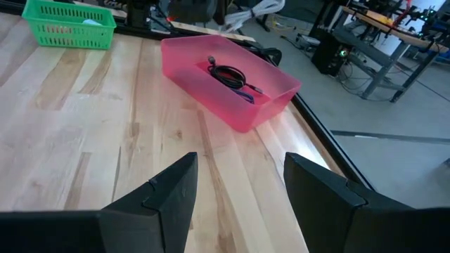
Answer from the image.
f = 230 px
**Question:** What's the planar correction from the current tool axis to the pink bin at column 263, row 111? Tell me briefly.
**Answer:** Move the gripper 5.5 centimeters right and 6.0 centimeters down.

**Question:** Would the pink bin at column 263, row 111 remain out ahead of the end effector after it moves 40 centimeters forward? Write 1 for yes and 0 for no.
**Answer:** 0

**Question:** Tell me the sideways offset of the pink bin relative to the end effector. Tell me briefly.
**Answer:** 5.5 centimeters right, approximately.

